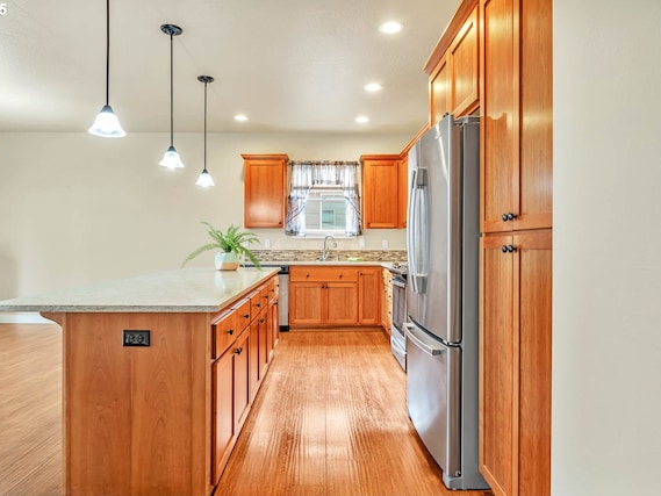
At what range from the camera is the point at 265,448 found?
7.11 feet

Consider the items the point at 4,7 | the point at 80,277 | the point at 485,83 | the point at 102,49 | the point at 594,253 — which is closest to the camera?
the point at 594,253

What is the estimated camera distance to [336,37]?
3.06 metres

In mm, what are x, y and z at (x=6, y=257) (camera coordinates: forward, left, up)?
(5565, 4528, -128)

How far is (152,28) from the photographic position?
2912 mm

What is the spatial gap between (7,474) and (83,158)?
15.9 feet

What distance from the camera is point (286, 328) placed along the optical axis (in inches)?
203

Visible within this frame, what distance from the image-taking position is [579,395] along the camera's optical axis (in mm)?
1018

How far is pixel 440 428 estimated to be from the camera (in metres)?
1.90

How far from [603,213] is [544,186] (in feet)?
1.27

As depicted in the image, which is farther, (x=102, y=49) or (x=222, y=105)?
(x=222, y=105)

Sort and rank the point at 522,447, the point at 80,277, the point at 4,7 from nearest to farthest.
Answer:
the point at 522,447 < the point at 4,7 < the point at 80,277

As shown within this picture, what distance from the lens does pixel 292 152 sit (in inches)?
225

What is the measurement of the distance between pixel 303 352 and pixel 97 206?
3.75 m

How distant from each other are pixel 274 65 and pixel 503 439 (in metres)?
3.28

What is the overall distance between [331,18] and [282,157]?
2.75 metres

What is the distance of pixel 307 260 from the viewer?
5.72m

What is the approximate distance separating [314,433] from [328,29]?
275 centimetres

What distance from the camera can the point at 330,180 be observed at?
571 centimetres

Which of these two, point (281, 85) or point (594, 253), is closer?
point (594, 253)

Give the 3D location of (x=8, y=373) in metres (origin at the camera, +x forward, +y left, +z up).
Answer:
(3.38, 2.73, -1.06)

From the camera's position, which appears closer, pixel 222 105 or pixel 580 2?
pixel 580 2

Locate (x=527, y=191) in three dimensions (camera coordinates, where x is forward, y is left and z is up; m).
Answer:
(1.38, -0.67, 0.19)
